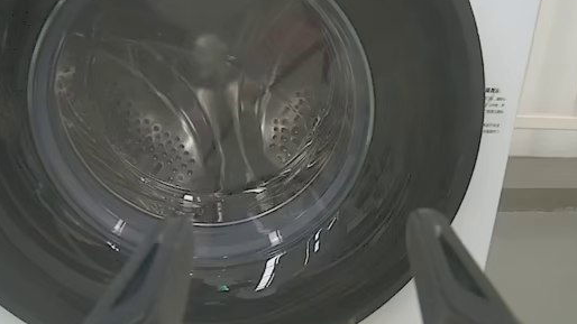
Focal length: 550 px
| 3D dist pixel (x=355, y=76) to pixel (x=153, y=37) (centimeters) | 18.4 |
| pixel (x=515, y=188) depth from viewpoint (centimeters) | 147.7 |
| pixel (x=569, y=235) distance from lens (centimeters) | 138.6 |
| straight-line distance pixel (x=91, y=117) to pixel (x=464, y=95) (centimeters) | 33.7 |
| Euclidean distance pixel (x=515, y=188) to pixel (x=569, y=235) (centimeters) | 18.4 |
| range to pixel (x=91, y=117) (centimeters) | 51.7 |
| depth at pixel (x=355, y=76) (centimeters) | 50.8 |
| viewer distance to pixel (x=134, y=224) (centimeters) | 54.7 |
